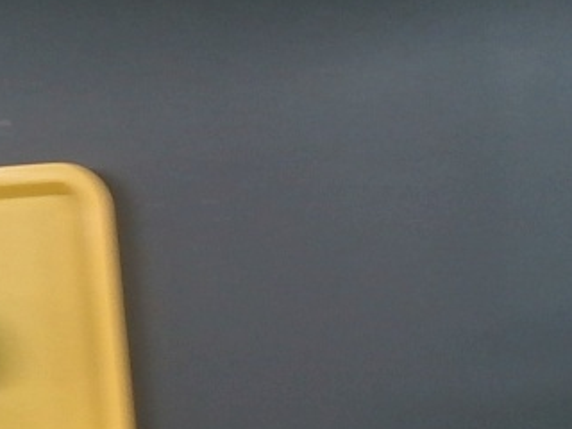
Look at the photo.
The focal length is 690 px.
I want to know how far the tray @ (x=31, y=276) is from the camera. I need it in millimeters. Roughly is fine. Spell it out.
five hundred thirty-five millimetres
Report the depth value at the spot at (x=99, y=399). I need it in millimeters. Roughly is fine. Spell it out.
five hundred forty-five millimetres
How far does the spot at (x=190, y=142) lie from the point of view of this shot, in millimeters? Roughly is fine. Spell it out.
five hundred fifty millimetres
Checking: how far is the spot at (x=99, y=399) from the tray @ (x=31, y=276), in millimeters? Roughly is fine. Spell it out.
one hundred sixteen millimetres
